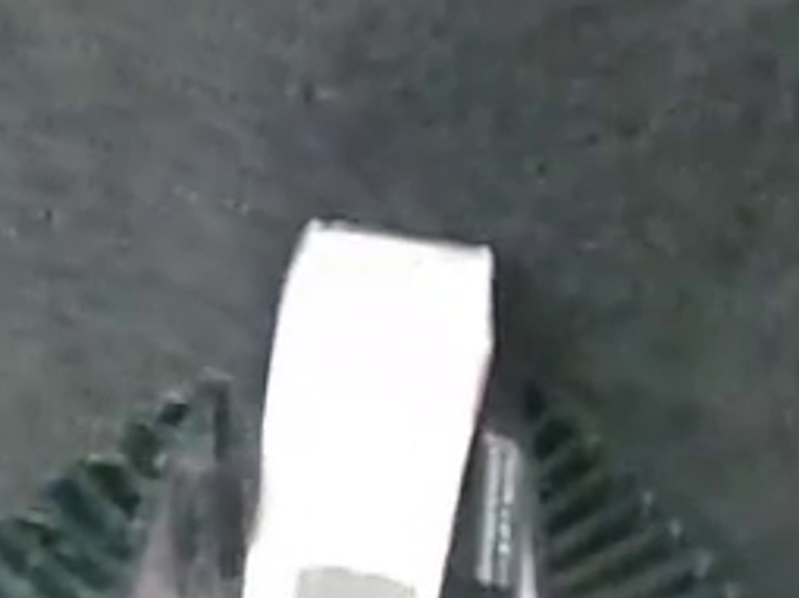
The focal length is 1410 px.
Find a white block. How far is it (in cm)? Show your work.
Position in the image: (355, 552)
Endpoints: (252, 538), (444, 570)
Apparent span = √((444 - 252)² + (570 - 538)²) = 195 px
True span ≈ 1.7 cm
Depth = focal length · true span / apparent span = 1410 · 1.7 / 195 = 12.3 cm
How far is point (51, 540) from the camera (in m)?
0.106
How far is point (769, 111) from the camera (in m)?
0.115
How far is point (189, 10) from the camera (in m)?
0.114
